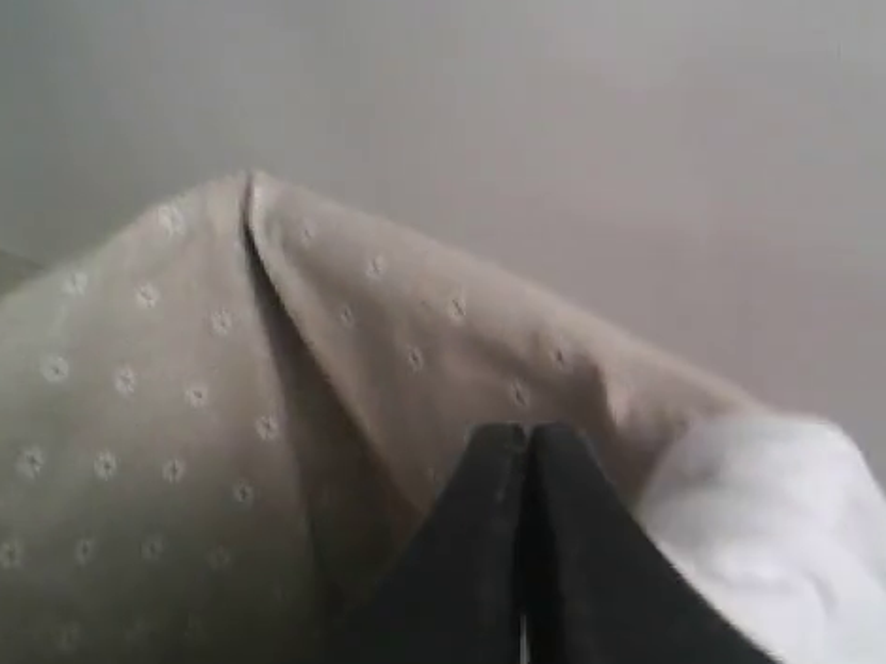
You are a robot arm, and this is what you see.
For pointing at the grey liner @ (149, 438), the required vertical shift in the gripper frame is down.
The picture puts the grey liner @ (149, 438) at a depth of 39 cm.
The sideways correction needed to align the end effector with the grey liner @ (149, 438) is 15 cm left.
